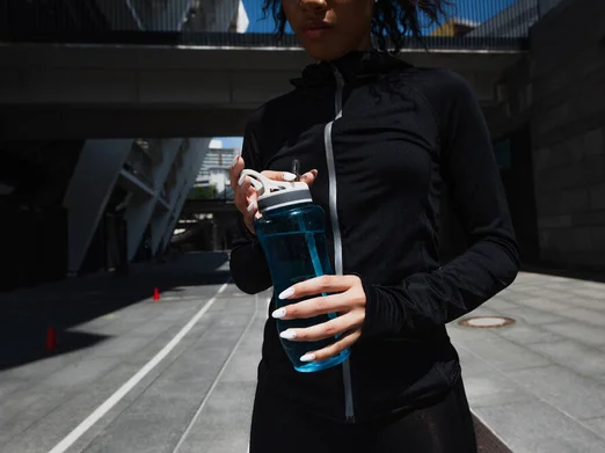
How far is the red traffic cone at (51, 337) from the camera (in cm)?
738.9
